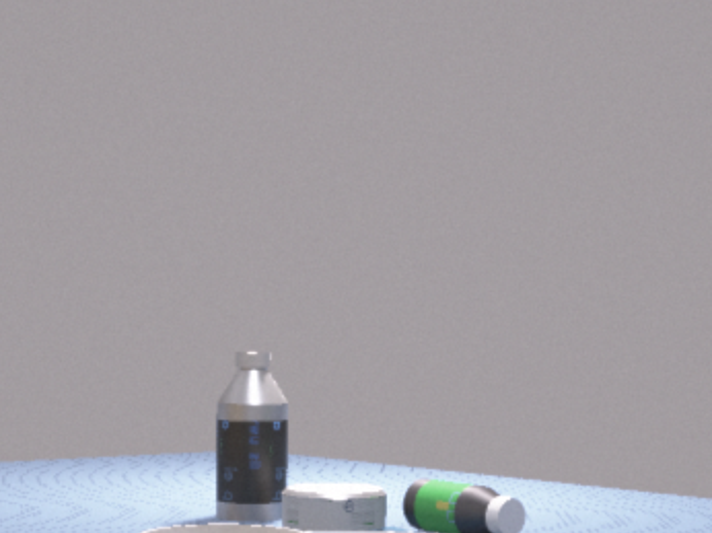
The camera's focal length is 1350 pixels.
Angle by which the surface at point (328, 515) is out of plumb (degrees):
0°
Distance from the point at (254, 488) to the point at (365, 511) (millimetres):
131mm
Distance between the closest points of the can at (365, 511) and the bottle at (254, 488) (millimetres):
40mm
